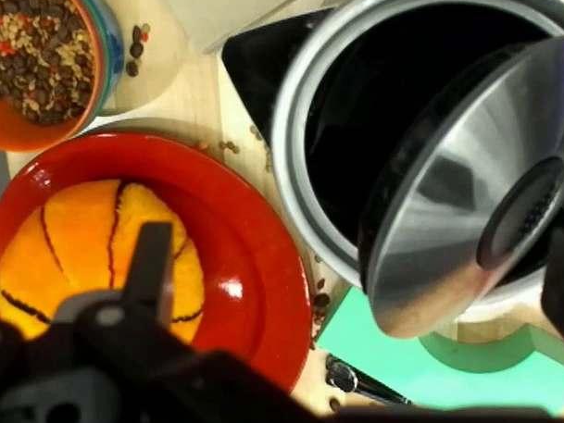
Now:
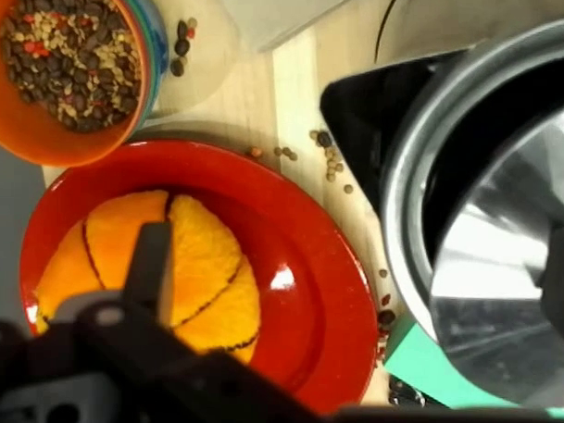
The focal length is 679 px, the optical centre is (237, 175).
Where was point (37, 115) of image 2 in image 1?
[3, 109]
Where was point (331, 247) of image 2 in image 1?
[269, 231]
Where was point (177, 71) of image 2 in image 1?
[132, 72]
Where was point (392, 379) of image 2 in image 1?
[329, 358]
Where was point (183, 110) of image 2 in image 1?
[137, 108]
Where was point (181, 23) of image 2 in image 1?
[135, 28]
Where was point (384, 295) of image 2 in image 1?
[320, 279]
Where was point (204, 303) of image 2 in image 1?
hidden
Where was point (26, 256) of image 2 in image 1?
out of view
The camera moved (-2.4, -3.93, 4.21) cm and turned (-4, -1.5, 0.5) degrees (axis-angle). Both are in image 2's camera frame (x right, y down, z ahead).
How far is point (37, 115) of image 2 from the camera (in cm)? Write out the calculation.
In image 1: (3, 109)
Lens distortion: small
Without the rotation = (3, 109) rotated by (4, 1.5, -0.5) degrees = (20, 64)
Parallax in y = 64 − 115 = -51 px
Pixels from centre = 64 − 175 = -111 px
Depth = (focal length × move down − pixels from centre × move ahead) ÷ parallax = (679 × (-3.93) − (-111) × 4.21) ÷ (-51) = (-2668.47 − (-467.31)) ÷ (-51) = -2201.16 ÷ (-51) = 43.2 cm
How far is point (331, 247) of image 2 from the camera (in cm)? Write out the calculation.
In image 1: (269, 231)
Lens distortion: small
Without the rotation = (269, 231) rotated by (4, 1.5, -0.5) degrees = (287, 183)
Parallax in y = 183 − 247 = -64 px
Pixels from centre = 183 − 175 = 8 px
Depth = (focal length × move down − pixels from centre × move ahead) ÷ parallax = (679 × (-3.93) − 8 × 4.21) ÷ (-64) = (-2668.47 − 33.68) ÷ (-64) = -2702.15 ÷ (-64) = 42.2 cm
